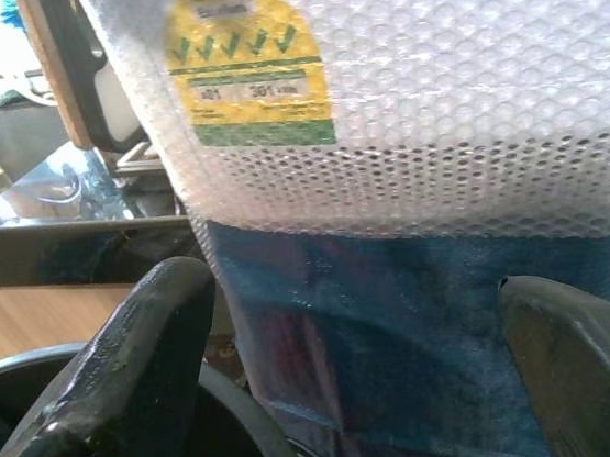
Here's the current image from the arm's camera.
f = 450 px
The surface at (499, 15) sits 0.170 meters from the camera.
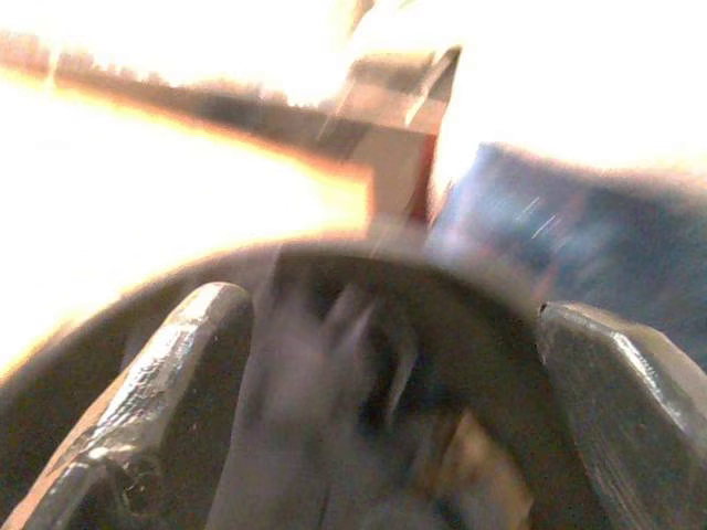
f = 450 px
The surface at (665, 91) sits 0.219 meters from the camera.
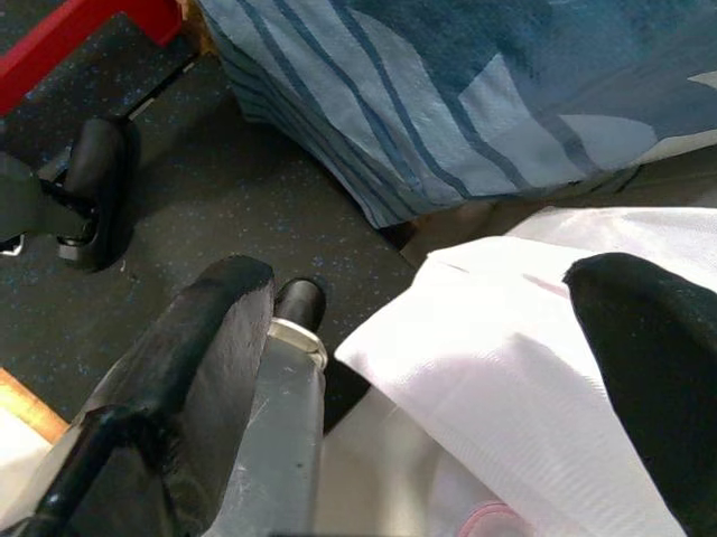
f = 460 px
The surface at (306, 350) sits 0.298 meters from the camera.
